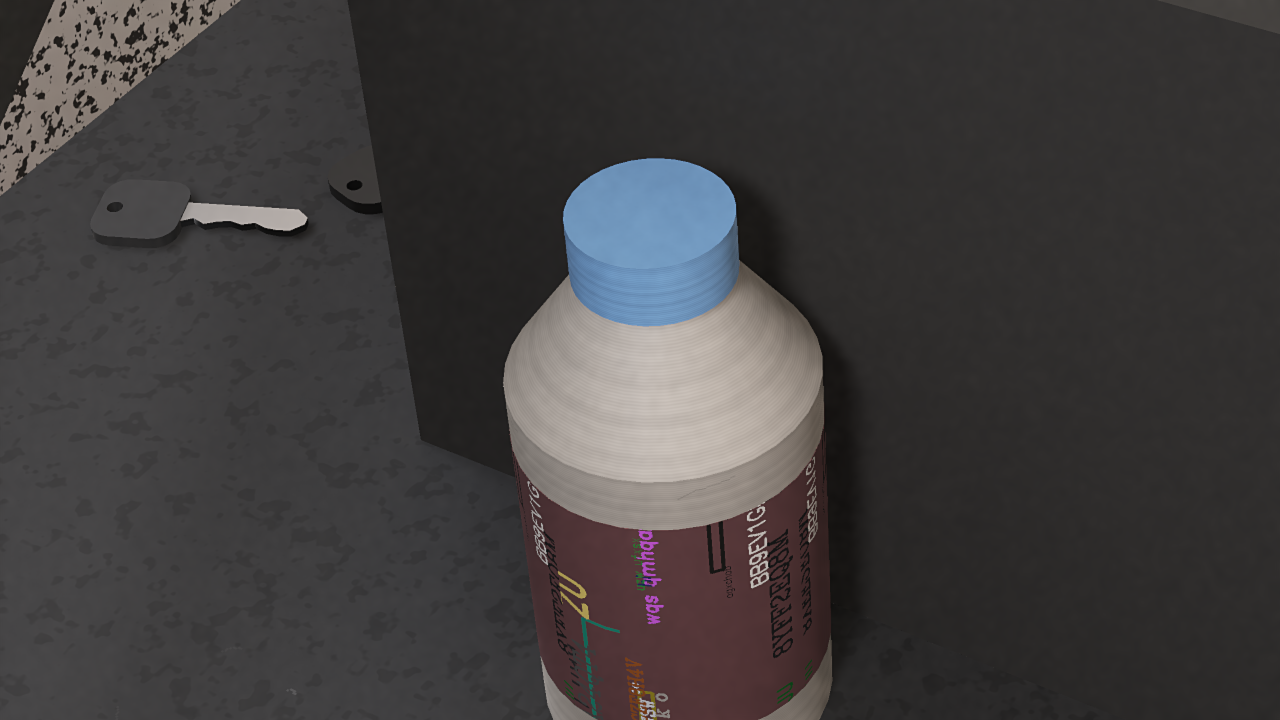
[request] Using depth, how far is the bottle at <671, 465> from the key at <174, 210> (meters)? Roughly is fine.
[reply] 0.24 m
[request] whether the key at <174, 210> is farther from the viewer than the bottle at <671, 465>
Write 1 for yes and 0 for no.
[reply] 1
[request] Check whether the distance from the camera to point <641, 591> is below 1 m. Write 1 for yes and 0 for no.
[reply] 1
